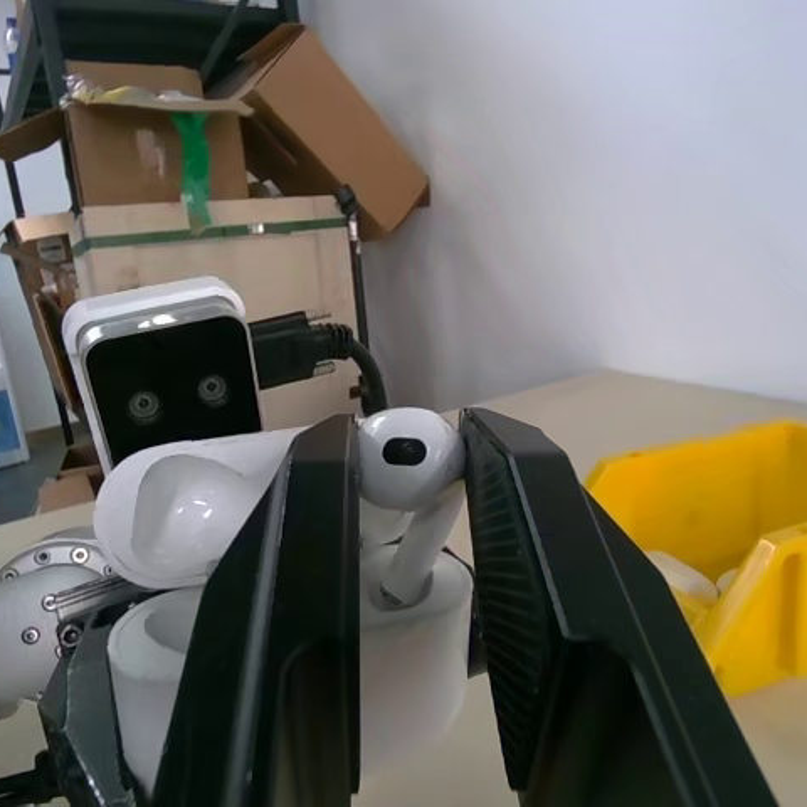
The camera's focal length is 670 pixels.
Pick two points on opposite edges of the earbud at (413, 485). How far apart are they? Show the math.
Physical size ≈ 3.0 cm
Endpoints: (410, 408), (418, 600)
Size in the image = sqrt((418 - 410)^2 + (600 - 408)^2) = 192 px
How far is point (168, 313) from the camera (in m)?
0.174
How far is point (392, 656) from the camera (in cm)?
10.0
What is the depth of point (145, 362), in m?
0.170
